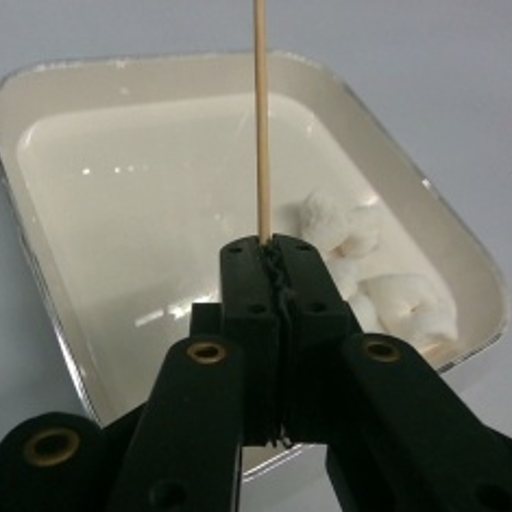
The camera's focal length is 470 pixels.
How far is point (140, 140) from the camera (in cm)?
18.6
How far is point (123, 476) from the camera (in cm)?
5.1
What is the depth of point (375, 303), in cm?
16.9
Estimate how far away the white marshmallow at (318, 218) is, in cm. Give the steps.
Real size ≈ 2.0 cm
Opposite edges: (302, 202), (341, 241)
Size in the image = √((341 - 302)² + (241 - 202)²) = 55 px
Depth = focal length · real size / size in the image = 470 · 2.0 / 55 = 17.1 cm
